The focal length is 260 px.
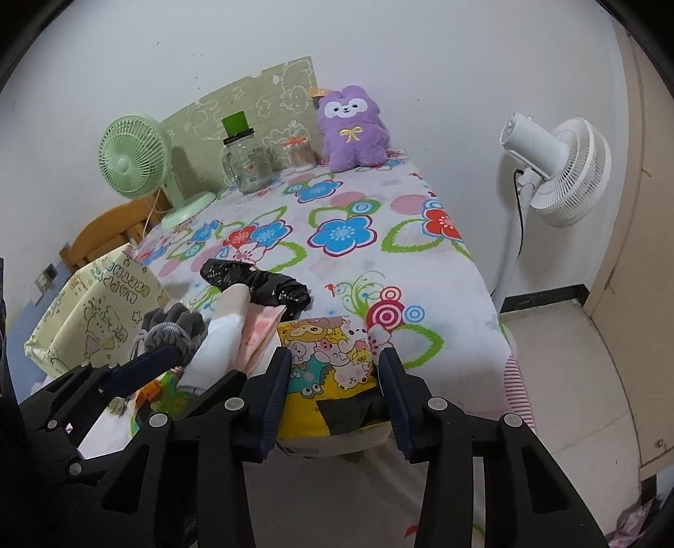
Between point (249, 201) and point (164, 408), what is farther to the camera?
point (249, 201)

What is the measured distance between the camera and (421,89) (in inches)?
18.22

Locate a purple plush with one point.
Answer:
(354, 126)

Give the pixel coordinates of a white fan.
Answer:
[556, 168]

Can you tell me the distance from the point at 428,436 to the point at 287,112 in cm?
68.5

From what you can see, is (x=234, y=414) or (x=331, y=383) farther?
(x=331, y=383)

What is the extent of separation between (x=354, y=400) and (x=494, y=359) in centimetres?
10.1

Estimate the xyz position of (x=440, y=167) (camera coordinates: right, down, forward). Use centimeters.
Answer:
(28.0, -32.2, 59.4)

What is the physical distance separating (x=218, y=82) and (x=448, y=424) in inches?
30.44

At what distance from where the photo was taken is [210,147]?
1.933ft

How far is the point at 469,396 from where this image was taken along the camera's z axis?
0.129m

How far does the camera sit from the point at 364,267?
0.241m

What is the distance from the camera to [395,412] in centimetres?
8.5

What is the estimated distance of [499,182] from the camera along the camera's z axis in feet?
1.941

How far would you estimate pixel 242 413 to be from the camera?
0.073m

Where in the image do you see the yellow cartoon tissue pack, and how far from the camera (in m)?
(324, 354), 0.127 m

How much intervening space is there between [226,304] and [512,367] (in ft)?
0.657

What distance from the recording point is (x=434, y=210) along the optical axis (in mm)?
293

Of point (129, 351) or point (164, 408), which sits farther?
point (129, 351)

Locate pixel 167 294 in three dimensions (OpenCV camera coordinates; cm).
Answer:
(-20.4, 0.6, 26.9)
